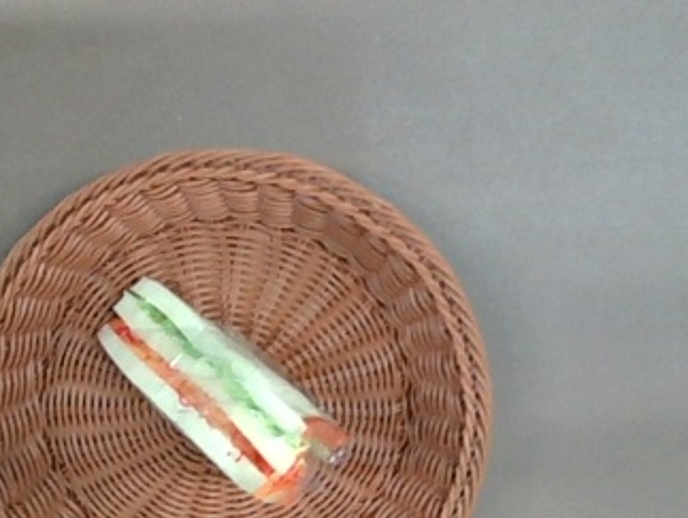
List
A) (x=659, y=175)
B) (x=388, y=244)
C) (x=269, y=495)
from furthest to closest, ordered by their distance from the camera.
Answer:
1. (x=659, y=175)
2. (x=388, y=244)
3. (x=269, y=495)

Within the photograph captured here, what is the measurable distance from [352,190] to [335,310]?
0.079m

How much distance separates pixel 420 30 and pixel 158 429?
0.919 ft

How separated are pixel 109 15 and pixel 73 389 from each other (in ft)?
0.715

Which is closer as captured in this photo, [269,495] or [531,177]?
[269,495]

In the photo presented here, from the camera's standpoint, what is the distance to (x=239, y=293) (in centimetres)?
48.0

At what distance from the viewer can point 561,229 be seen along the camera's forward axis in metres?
0.521

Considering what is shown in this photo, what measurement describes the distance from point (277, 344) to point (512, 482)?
0.176m

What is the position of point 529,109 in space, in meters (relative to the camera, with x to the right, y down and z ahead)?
(0.107, -0.086, 0.516)

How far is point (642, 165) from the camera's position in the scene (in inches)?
20.72

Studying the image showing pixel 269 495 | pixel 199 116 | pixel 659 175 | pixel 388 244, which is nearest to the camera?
pixel 269 495

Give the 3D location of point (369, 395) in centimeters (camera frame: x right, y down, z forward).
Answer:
(1.4, 8.2, 49.3)

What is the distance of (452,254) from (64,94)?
0.248 meters

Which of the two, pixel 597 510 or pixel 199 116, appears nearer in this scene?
pixel 199 116

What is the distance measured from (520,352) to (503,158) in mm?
118

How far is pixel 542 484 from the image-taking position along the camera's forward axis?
0.528 m

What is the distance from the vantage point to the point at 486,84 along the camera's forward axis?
20.14 inches

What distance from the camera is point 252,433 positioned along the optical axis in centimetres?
38.5

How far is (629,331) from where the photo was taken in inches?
20.87

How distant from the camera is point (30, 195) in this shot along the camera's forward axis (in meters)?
0.478

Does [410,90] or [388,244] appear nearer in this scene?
[388,244]

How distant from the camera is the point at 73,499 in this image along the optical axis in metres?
0.477

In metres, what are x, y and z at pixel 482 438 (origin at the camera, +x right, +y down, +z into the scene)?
(0.076, 0.100, 0.461)
